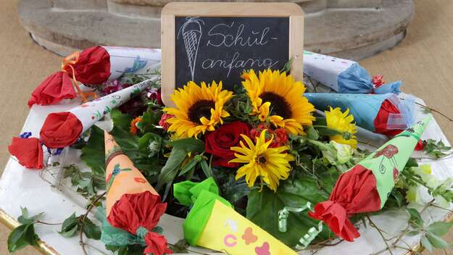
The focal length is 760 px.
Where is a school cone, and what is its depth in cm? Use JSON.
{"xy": [368, 183], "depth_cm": 109.5}
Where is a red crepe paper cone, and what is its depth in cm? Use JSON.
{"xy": [92, 71], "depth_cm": 143.2}
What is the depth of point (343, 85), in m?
1.435
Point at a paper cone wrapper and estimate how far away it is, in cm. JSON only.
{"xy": [365, 107], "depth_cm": 132.2}
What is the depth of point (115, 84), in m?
1.450
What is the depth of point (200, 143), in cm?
119.8
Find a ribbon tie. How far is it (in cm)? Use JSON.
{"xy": [70, 65], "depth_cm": 143.0}
